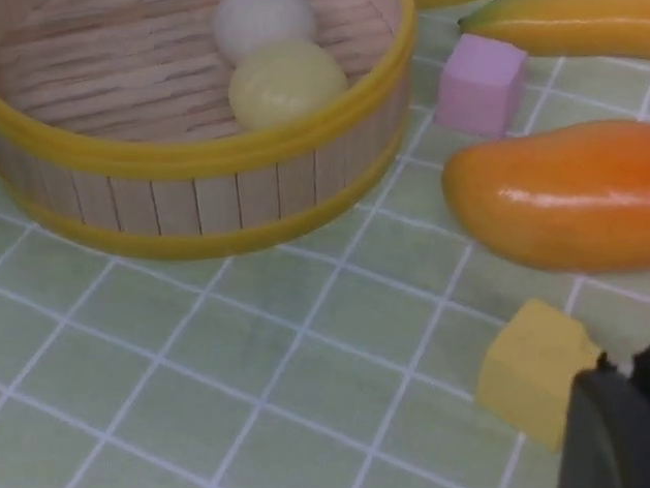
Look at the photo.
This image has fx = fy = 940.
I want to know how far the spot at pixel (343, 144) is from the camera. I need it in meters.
0.416

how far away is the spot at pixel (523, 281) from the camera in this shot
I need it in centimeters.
42.0

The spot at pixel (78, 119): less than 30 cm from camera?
no

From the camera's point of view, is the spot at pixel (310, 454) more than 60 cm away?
no

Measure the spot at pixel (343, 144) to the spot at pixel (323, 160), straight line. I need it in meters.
0.012

